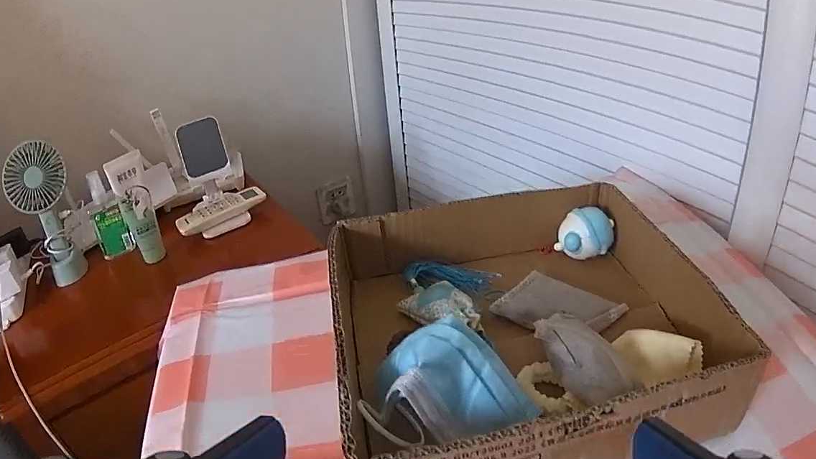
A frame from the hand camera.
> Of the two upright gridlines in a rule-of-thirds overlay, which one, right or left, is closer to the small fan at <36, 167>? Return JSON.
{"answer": "left"}
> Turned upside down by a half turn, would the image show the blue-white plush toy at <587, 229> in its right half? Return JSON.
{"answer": "no"}
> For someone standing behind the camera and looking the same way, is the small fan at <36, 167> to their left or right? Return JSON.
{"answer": "left"}
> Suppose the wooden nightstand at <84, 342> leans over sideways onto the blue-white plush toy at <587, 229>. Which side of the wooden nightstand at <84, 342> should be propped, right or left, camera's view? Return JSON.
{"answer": "right"}
